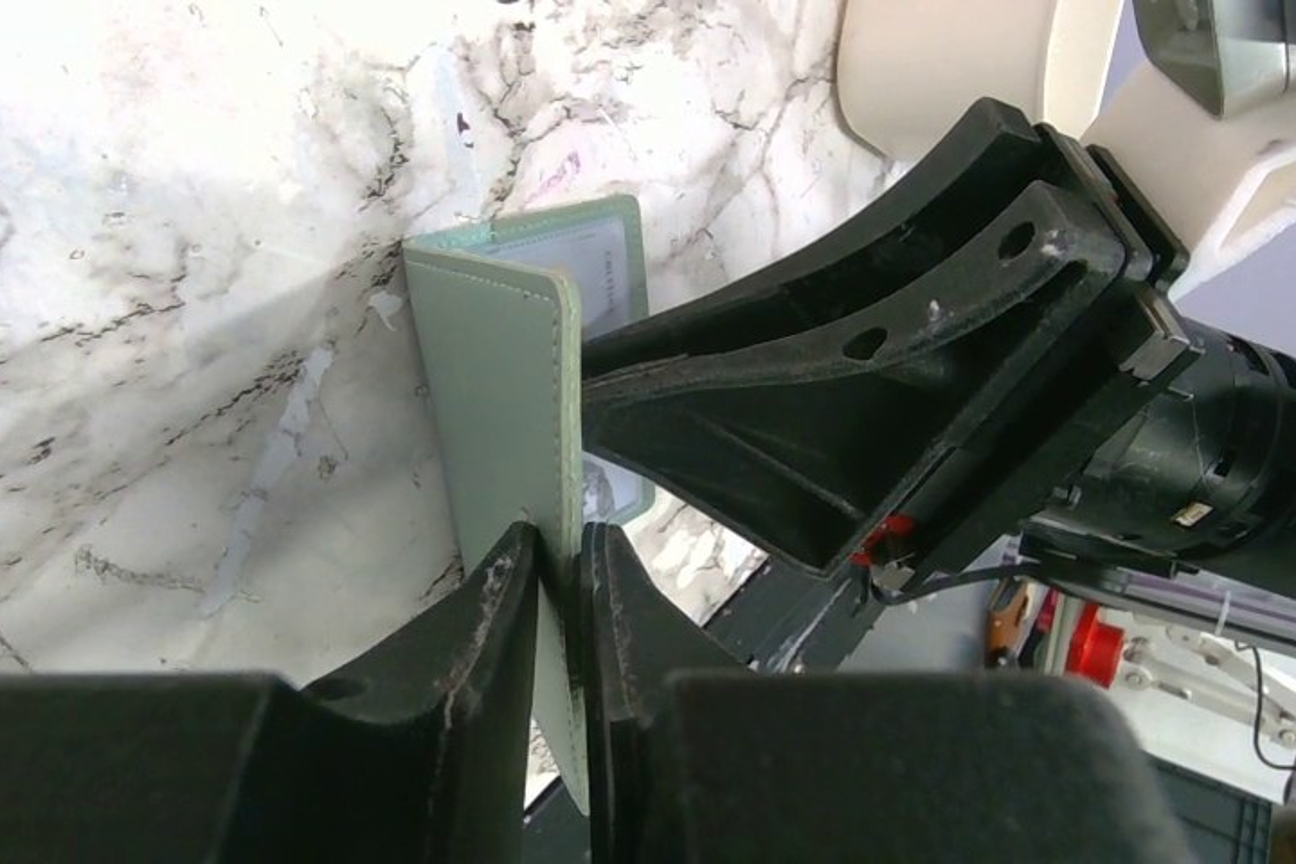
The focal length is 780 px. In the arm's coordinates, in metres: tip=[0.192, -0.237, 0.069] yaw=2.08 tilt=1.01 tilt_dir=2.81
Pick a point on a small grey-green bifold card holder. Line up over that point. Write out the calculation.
Small grey-green bifold card holder: at (524, 283)
Spot straight below the gripper: (383, 478)
Gap right in the image ≈ -0.016 m (as if seen from straight overhead; perspective puts the point's pixel right of the landing spot)
Gap up in the image ≈ 0.049 m
Image right, in the arm's axes = (cos(yaw), sin(yaw)) = (cos(2.08), sin(2.08)) = (-0.487, 0.873)
Image up, in the arm's axes = (-sin(yaw), cos(yaw)) = (-0.873, -0.487)
Move = gap right × image right + gap up × image up = -0.016 × (-0.487, 0.873) + 0.049 × (-0.873, -0.487) = (-0.035, -0.038) m
New position = tip + move = (0.192, -0.237) + (-0.035, -0.038) = (0.157, -0.275) m
Distance to move = √((-0.035)² + (-0.038)²) = 0.052 m
Lined up before the move (within 0.02 m)? 0.052 ≥ 0.02, so no
